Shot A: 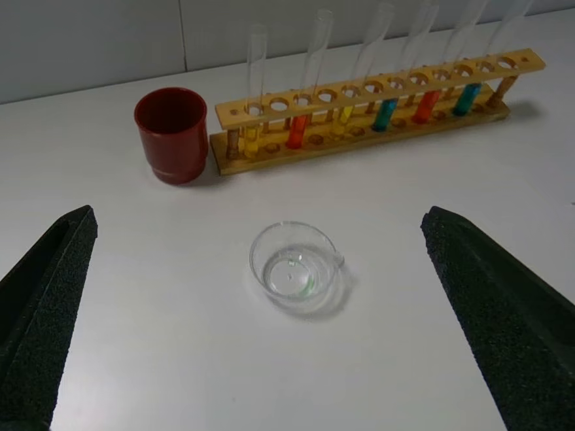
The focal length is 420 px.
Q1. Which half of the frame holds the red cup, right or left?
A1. left

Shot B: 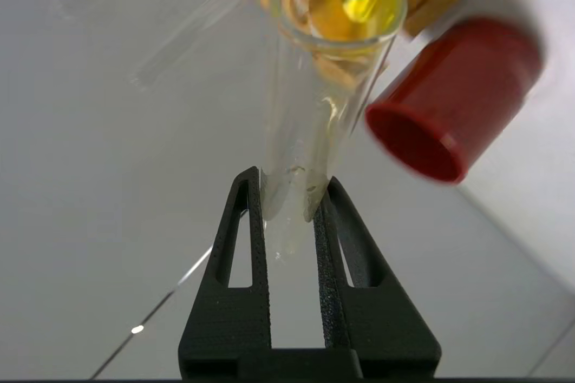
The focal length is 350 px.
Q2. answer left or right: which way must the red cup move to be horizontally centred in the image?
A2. left

